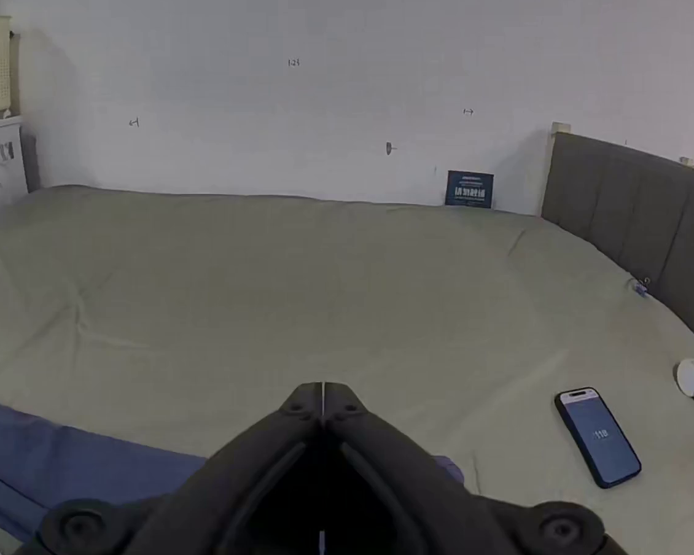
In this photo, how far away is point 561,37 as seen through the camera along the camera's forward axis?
91.4 cm

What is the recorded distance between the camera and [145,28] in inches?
36.27

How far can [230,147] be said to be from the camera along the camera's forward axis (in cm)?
115.0

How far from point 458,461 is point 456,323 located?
0.253 metres

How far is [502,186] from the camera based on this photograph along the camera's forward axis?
3.928 feet

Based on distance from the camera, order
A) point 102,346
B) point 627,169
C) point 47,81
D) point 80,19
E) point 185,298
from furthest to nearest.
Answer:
point 47,81
point 80,19
point 627,169
point 185,298
point 102,346

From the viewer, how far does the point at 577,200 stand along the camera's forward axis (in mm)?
891

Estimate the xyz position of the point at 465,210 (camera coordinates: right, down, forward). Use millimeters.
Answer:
(406, -220, 1127)

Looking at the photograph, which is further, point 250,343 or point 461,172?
point 461,172

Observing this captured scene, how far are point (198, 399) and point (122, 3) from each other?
1448mm

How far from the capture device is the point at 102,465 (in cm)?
26.6

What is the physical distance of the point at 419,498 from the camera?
0.195ft

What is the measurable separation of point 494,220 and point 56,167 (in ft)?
6.034

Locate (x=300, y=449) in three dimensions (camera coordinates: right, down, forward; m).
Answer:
(-0.011, 0.045, 0.083)

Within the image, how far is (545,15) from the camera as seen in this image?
880 mm

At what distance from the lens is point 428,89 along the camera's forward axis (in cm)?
104.6

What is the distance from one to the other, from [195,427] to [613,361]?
0.589 m

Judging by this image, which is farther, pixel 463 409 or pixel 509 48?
pixel 509 48

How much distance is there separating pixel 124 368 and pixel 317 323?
289 mm

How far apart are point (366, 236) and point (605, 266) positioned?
1.968 ft

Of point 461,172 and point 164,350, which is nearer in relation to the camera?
point 164,350

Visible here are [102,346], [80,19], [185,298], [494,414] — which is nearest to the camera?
[494,414]

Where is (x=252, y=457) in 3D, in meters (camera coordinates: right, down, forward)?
(-0.021, 0.043, 0.075)
